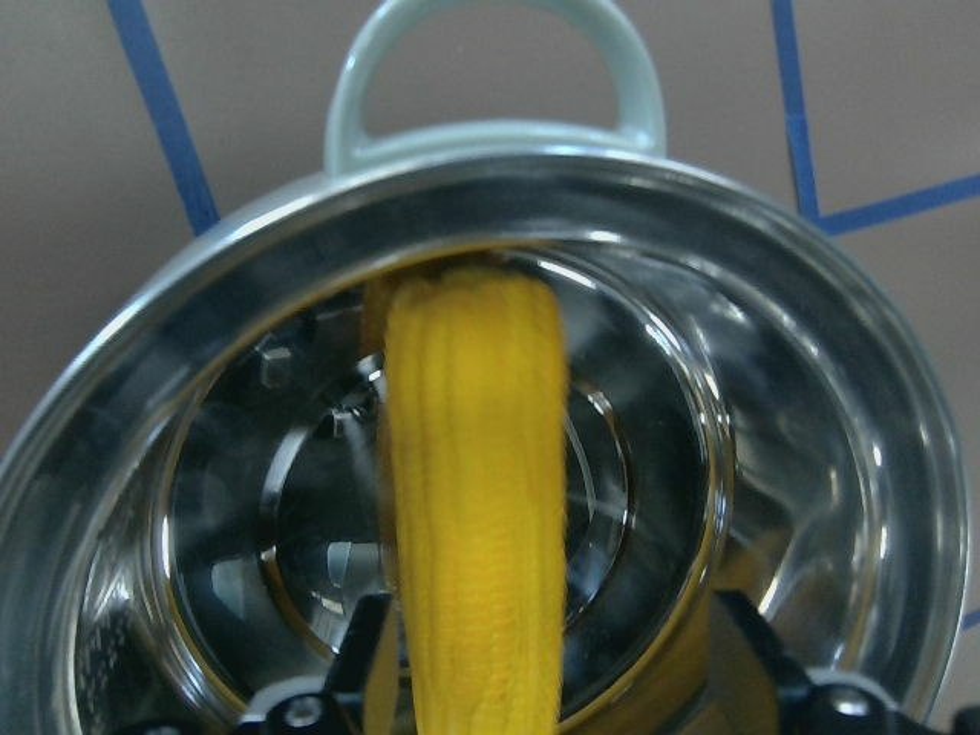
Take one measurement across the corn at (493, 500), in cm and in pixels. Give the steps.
True size ~ 4.6 cm
Edges: (395, 500), (564, 500)
Size in the image = 564 - 395 = 169 px
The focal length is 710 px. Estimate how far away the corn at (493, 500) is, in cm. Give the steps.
Distance from the camera = focal length * true size / size in the image = 710 * 4.6 / 169 = 19.3 cm
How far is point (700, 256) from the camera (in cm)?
15.9
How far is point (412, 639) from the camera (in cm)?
20.2
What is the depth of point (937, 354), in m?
0.34
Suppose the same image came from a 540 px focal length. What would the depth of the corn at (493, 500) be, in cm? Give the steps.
Distance from the camera = focal length * true size / size in the image = 540 * 4.6 / 169 = 14.7 cm
